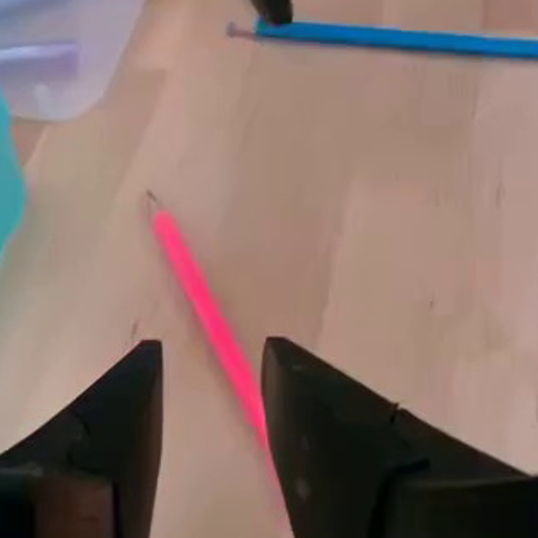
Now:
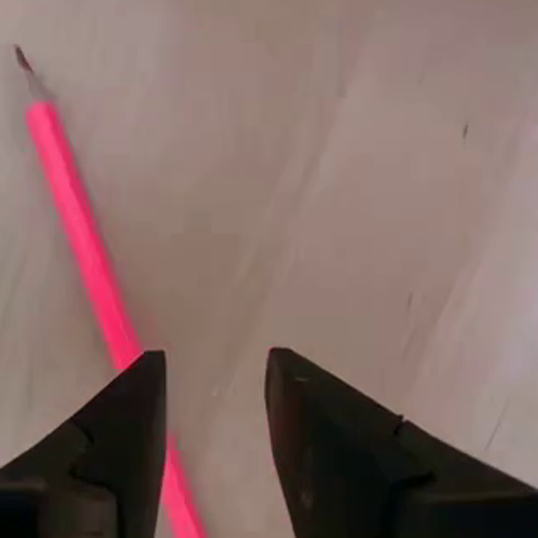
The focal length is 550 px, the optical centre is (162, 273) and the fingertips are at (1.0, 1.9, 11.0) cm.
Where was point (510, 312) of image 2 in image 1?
[512, 305]
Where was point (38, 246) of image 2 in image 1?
[166, 296]
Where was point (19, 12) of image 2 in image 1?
[149, 175]
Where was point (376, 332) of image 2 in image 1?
[411, 332]
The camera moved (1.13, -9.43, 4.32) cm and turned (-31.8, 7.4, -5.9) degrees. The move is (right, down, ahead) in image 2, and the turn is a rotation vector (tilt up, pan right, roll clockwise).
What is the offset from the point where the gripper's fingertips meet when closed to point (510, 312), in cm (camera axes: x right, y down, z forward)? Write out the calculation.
In image 1: (512, 305)
Lens distortion: small
Corrected for the turn = (512, 305) rotated by (31.8, -7.4, 5.9) degrees = (461, 22)
Disparity in y = 22 - 312 = -290 px
Pixels from centre = 22 - 273 = -251 px
Depth = (focal length * move down - pixels from centre * move ahead) / disparity = (550 * (-9.43) - (-251) * 4.32) / (-290) = (-5186.5 - (-1084.32)) / (-290) = -4102.18 / (-290) = 14.1 cm
Right of the camera = (x - centre x) * depth / focal length = (510 - 162) * 14.1 / 550 = 8.9 cm
Down from the camera = (y - centre y) * depth / focal length = (312 - 273) * 14.1 / 550 = 1.0 cm
From the fingertips = (right, down, depth) - fingertips = (8.9, 1.0, 14.1) - (1.0, 1.9, 11.0) = (7.9, -0.9, 3.1) cm
Between the fingers? no
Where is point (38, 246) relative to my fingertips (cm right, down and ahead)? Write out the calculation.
In image 1: (166, 296)
Lens distortion: small
Corrected for the turn = (166, 296) rotated by (31.8, -7.4, 5.9) degrees = (103, -42)
Disparity in y = -42 - 246 = -288 px
Pixels from centre = -42 - 273 = -315 px
Depth = (focal length * move down - pixels from centre * move ahead) / disparity = (550 * (-9.43) - (-315) * 4.32) / (-288) = (-5186.5 - (-1360.8)) / (-288) = -3825.7 / (-288) = 13.3 cm
Right of the camera = (x - centre x) * depth / focal length = (38 - 162) * 13.3 / 550 = -3.0 cm
Down from the camera = (y - centre y) * depth / focal length = (246 - 273) * 13.3 / 550 = -0.7 cm
From the fingertips = (right, down, depth) - fingertips = (-3.0, -0.7, 13.3) - (1.0, 1.9, 11.0) = (-4.0, -2.6, 2.3) cm
Between the fingers? no
